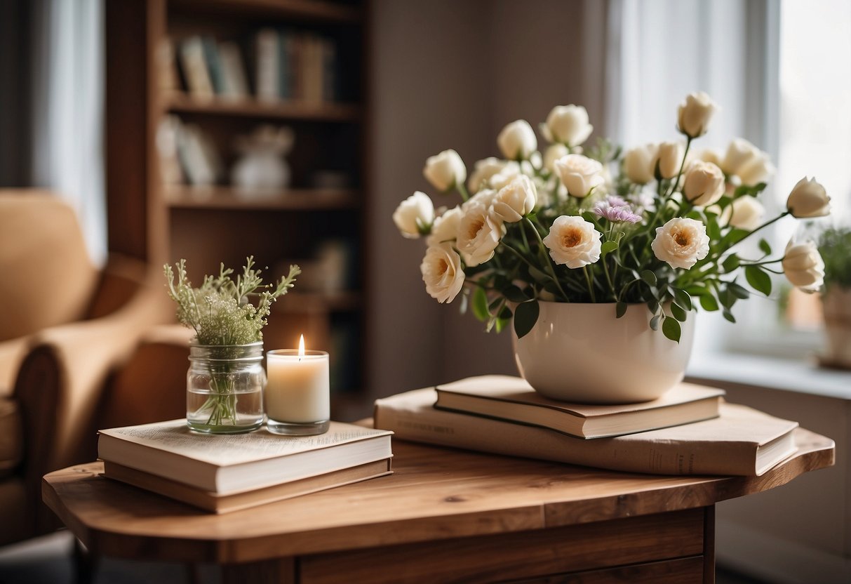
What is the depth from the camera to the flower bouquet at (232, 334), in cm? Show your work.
Opposite edges: (249, 256), (249, 431)
Physical size across the line of sight ≈ 19.7 cm
Size in the image = 431 - 256 = 175 px
Focal length ≈ 810 px
Depth = focal length * physical size / size in the image = 810 * 19.7 / 175 = 91.2 cm
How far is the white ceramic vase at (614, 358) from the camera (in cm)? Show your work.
Opposite edges: (513, 350), (690, 356)
Physical size across the line of sight ≈ 22.0 cm
Size in the image = sqrt((690 - 513)^2 + (356 - 350)^2) = 177 px
Depth = focal length * physical size / size in the image = 810 * 22.0 / 177 = 100.7 cm
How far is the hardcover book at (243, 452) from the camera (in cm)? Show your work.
Opposite edges: (97, 447), (391, 454)
Physical size across the line of sight ≈ 30.6 cm
Size in the image = sqrt((391 - 97)^2 + (454 - 447)^2) = 294 px
Depth = focal length * physical size / size in the image = 810 * 30.6 / 294 = 84.3 cm
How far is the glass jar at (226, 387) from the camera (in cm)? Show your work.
Opposite edges: (225, 345), (225, 433)
Physical size across the line of sight ≈ 9.9 cm
Size in the image = 433 - 345 = 88 px
Depth = focal length * physical size / size in the image = 810 * 9.9 / 88 = 91.1 cm
